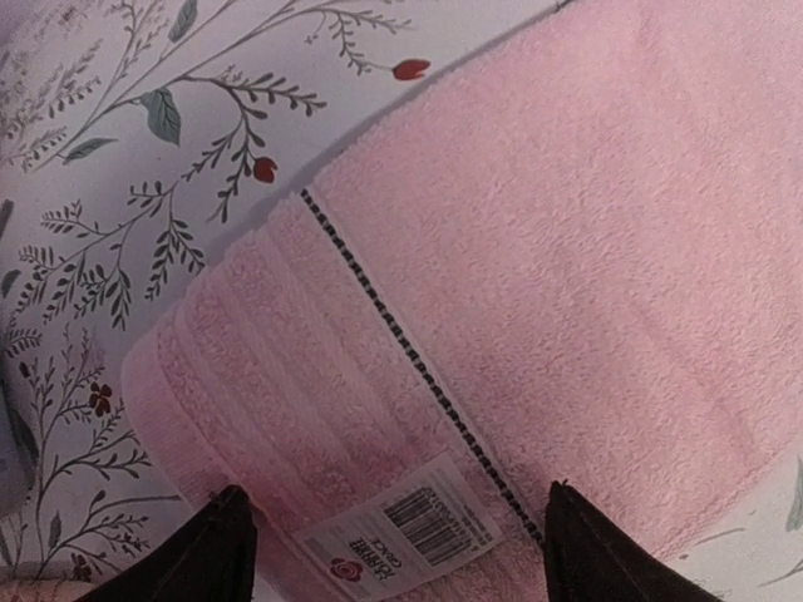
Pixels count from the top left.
How far to the side of the end effector does the pink towel @ column 547, row 266 lie?
It's 40 mm right.
How big is the gap between the gripper tips and the white label @ column 428, row 526?
About 9 mm straight-line.
What vertical correction in the tool frame aligns the tool tip with the pink towel @ column 547, row 266?
47 mm up in the tool frame.
With 23 mm more along my pointing direction, would I still be short of the pink towel @ column 547, row 266? Reply YES or NO.
YES
